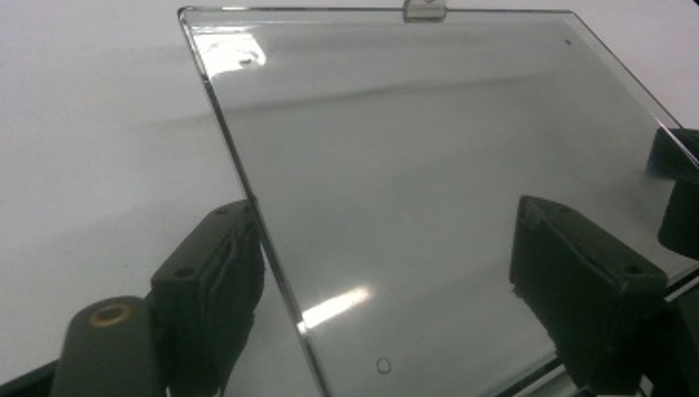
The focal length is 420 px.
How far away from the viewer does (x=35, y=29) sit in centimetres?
14.4

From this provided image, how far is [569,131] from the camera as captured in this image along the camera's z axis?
21.6 cm

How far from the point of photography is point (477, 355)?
114 millimetres

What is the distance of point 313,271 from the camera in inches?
4.58

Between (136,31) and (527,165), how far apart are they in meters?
0.17

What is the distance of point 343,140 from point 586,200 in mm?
118

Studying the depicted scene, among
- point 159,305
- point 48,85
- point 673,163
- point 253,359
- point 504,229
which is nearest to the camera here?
point 159,305

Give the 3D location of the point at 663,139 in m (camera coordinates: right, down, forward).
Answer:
(0.146, -0.028, 0.193)

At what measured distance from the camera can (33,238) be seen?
11.2cm

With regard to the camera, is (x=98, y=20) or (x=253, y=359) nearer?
(x=253, y=359)

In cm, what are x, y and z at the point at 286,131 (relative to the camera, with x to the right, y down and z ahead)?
(-2.3, -2.4, 15.2)

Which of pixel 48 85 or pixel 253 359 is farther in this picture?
pixel 48 85

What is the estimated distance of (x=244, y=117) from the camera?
5.98 inches

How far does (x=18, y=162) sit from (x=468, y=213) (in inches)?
5.92

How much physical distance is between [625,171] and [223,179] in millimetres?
198

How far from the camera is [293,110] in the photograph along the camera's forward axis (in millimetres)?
160

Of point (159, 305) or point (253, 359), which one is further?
point (253, 359)

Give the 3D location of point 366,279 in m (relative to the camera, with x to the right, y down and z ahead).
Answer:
(0.005, 0.024, 0.122)

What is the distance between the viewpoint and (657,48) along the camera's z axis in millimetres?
312

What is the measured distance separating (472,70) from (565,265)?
16.0 cm

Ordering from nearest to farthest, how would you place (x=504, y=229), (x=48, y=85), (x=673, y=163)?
(x=48, y=85) < (x=504, y=229) < (x=673, y=163)

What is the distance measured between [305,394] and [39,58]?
14.0 cm

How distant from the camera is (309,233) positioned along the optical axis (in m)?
0.12
